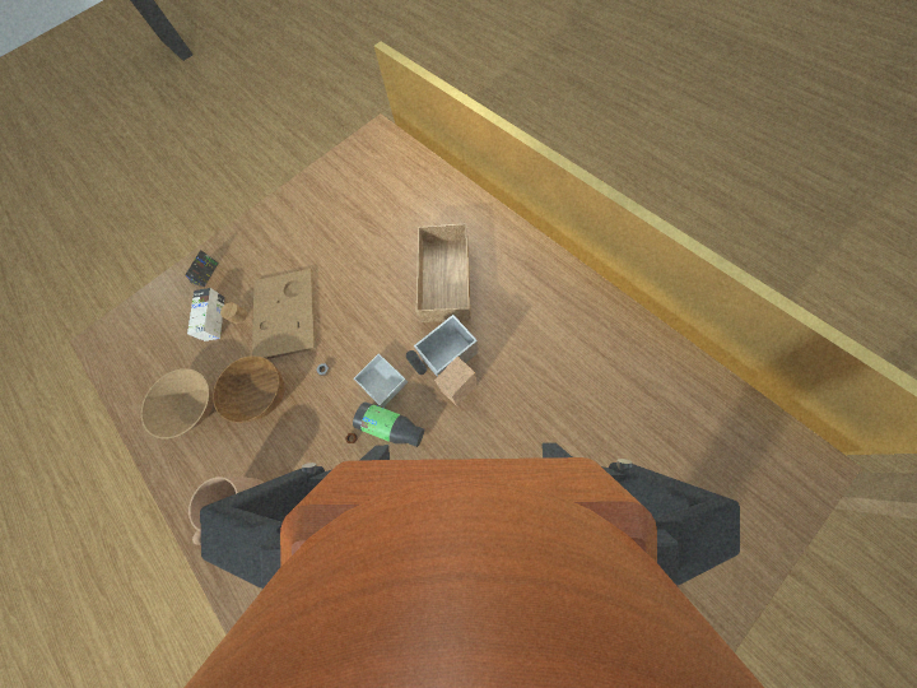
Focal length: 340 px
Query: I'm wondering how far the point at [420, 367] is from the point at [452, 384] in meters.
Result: ~0.088 m
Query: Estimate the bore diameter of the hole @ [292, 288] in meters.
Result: ~0.038 m
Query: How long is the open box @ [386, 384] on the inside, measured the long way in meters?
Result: ~0.064 m
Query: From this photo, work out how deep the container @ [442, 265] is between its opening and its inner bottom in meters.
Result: ~0.046 m
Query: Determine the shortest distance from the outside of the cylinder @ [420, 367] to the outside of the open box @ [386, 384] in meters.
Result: ~0.022 m
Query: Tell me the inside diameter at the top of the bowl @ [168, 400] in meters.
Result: ~0.112 m
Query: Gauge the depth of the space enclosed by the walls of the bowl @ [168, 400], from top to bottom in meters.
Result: ~0.042 m
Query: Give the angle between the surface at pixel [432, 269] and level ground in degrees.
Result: ~0°
